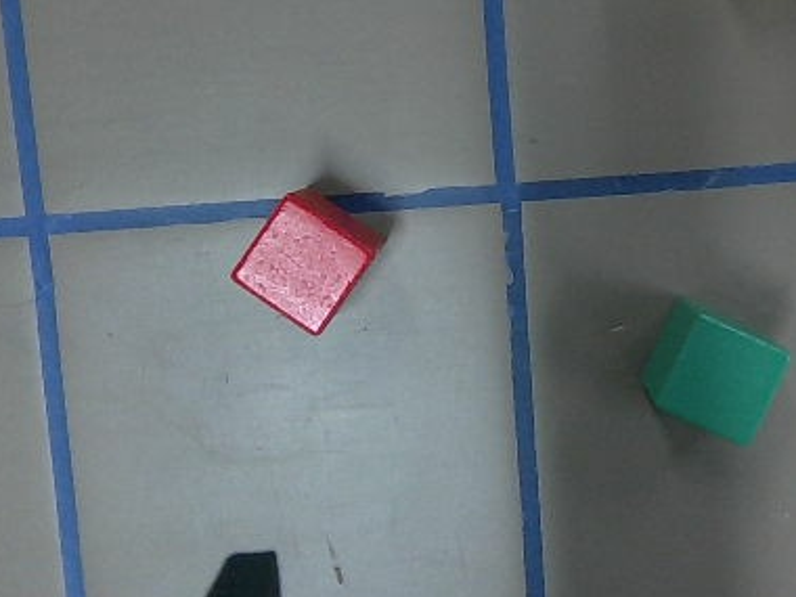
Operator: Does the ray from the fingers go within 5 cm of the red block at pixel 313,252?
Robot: no
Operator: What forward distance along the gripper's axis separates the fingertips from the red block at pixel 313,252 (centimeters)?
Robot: 28.1
